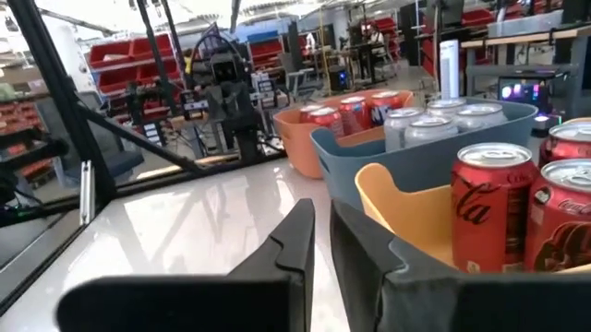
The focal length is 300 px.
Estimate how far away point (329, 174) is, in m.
0.41
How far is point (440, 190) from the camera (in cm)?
33.0
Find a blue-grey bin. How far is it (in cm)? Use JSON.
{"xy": [419, 164], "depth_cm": 34.5}
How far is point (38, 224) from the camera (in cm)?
71.3
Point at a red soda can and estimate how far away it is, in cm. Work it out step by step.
Pixel: (327, 118)
Opposite edges: (316, 111), (342, 127)
Size in the image = sqrt((342 - 316)^2 + (127 - 111)^2) = 31 px
True size: about 6.3 cm
Distance from the camera = focal length * true size / size in the image = 300 * 6.3 / 31 = 61.0 cm
